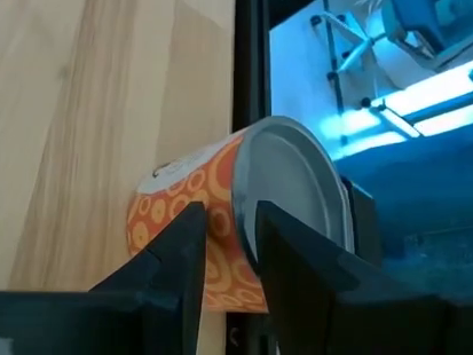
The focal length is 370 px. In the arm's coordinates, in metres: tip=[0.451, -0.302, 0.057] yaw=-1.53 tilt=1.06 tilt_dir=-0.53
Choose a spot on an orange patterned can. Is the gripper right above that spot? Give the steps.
Orange patterned can: pixel (221, 252)
Going straight down, the gripper lands at: (226, 217)
Gap right in the picture ≈ 0.002 m
Gap up in the picture ≈ -0.009 m
Picture right, in the arm's axes = (cos(yaw), sin(yaw)) = (cos(-1.53), sin(-1.53)) = (0.041, -0.999)
Picture up, in the arm's axes = (-sin(yaw), cos(yaw)) = (0.999, 0.041)
Move = gap right × picture right + gap up × picture up = 0.002 × (0.041, -0.999) + (-0.009) × (0.999, 0.041) = (-0.009, -0.002) m
New position = tip + move = (0.451, -0.302) + (-0.009, -0.002) = (0.442, -0.304) m
Distance to move = √((-0.009)² + (-0.002)²) = 0.009 m
Lined up (within 0.02 m)? 0.009 < 0.02, so yes
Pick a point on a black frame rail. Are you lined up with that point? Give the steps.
Black frame rail: pixel (246, 46)
Going straight down, the gripper lands at: (226, 217)
Gap right in the picture ≈ 0.062 m
Gap up in the picture ≈ 0.129 m
Picture right, in the arm's axes = (cos(yaw), sin(yaw)) = (cos(-1.53), sin(-1.53)) = (0.041, -0.999)
Picture up, in the arm's axes = (-sin(yaw), cos(yaw)) = (0.999, 0.041)
Move = gap right × picture right + gap up × picture up = 0.062 × (0.041, -0.999) + 0.129 × (0.999, 0.041) = (0.131, -0.057) m
New position = tip + move = (0.451, -0.302) + (0.131, -0.057) = (0.582, -0.359) m
Distance to move = √(0.131² + (-0.057)²) = 0.143 m
Lined up (within 0.02 m)? 0.143 ≥ 0.02, so no
